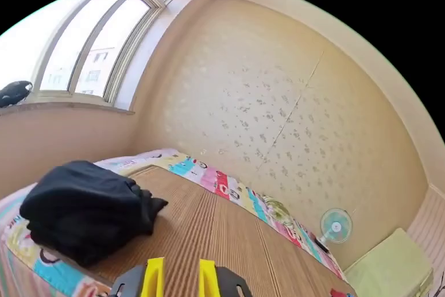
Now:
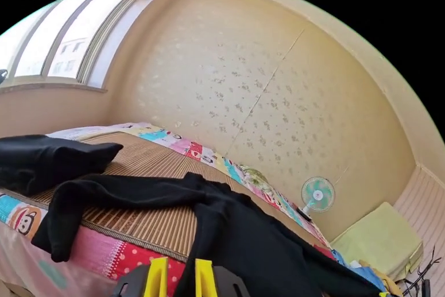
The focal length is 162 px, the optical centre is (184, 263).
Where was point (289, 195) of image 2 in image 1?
[308, 225]
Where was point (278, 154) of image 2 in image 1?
[299, 185]
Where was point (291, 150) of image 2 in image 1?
[312, 181]
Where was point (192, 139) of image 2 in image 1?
[216, 167]
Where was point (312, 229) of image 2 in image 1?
[329, 261]
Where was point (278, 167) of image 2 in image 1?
[299, 198]
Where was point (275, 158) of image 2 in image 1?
[296, 189]
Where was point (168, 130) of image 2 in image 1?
[194, 157]
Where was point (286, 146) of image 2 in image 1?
[307, 176]
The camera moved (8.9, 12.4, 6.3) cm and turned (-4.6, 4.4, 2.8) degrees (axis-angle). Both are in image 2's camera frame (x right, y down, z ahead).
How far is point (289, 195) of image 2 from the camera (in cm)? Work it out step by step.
In image 1: (308, 225)
Lens distortion: too large to triangulate
Depth by eye ≈ 137.5 cm
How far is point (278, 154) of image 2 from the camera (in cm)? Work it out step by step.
In image 1: (299, 185)
Lens distortion: too large to triangulate
Depth by eye ≈ 116.2 cm
